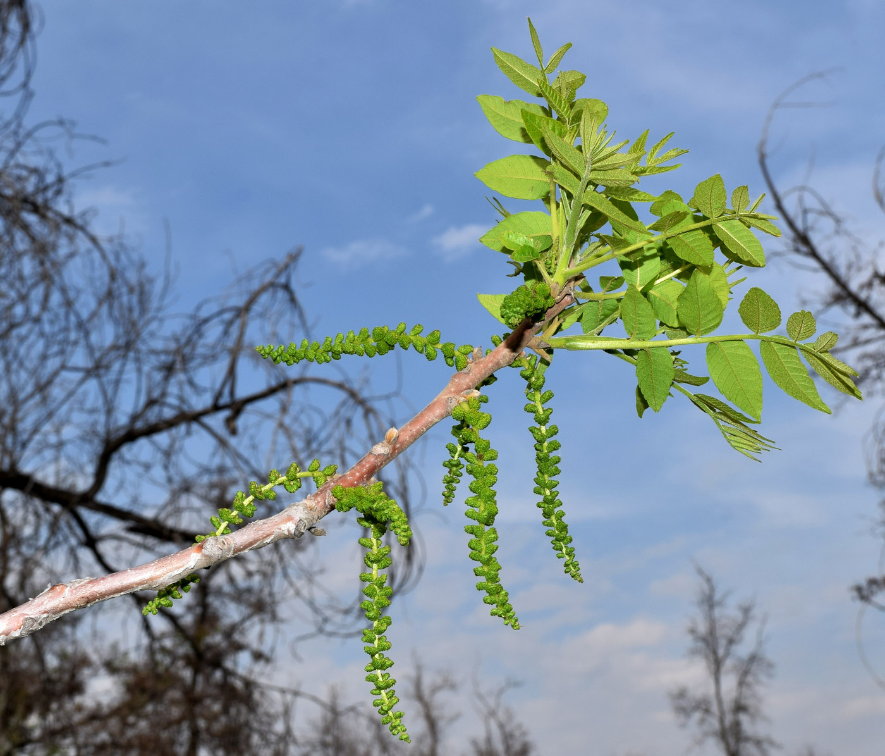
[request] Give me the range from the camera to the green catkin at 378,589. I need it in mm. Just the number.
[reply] 365
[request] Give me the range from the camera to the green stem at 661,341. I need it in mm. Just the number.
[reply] 393
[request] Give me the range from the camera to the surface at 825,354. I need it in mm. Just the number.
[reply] 395
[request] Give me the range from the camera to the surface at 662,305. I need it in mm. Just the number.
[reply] 409
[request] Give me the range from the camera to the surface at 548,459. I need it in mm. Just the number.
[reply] 375
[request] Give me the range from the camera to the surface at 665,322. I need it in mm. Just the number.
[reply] 413
